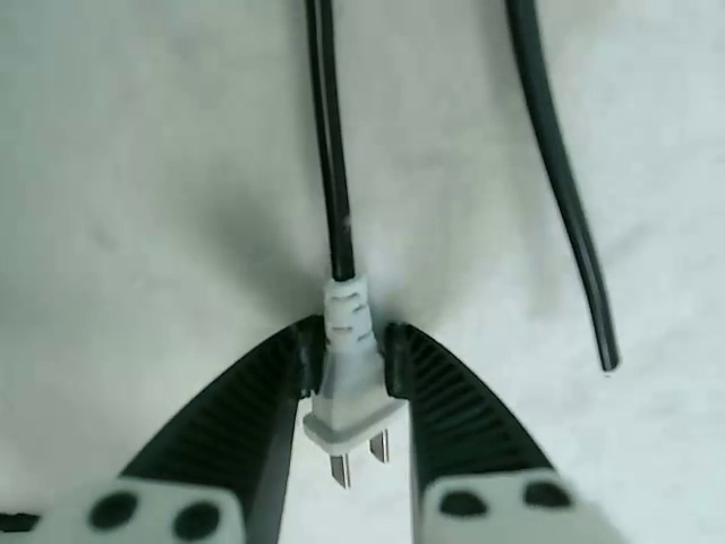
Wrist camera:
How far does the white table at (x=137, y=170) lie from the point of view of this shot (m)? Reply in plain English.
The depth at the white table at (x=137, y=170) is 0.112 m.
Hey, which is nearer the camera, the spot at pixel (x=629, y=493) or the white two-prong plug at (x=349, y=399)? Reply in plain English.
Of the white two-prong plug at (x=349, y=399) and the spot at pixel (x=629, y=493), the one nearer the lens is the white two-prong plug at (x=349, y=399).
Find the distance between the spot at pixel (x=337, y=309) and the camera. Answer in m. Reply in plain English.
The estimated depth of the spot at pixel (x=337, y=309) from the camera is 0.119 m.
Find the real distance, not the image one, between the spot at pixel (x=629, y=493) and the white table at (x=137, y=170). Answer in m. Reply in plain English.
A straight line from the spot at pixel (x=629, y=493) to the white table at (x=137, y=170) would be 0.163 m long.
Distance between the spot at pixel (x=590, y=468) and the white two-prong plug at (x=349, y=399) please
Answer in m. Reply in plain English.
The distance from the spot at pixel (x=590, y=468) to the white two-prong plug at (x=349, y=399) is 0.078 m.
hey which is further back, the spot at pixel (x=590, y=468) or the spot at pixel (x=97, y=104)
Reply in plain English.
Between the spot at pixel (x=97, y=104) and the spot at pixel (x=590, y=468), the one that lies farther from the camera is the spot at pixel (x=590, y=468).
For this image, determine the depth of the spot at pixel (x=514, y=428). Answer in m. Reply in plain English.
From the viewpoint of this photo, the spot at pixel (x=514, y=428) is 0.093 m away.
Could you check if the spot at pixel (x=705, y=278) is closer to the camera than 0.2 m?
yes
